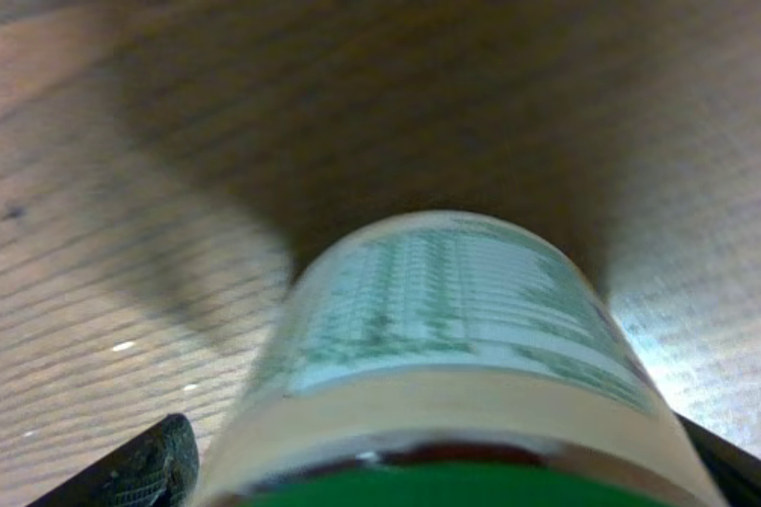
Q1. How far are the fingers' ends from the green cap? A rough figure will do.
A1. Something like 5 cm.

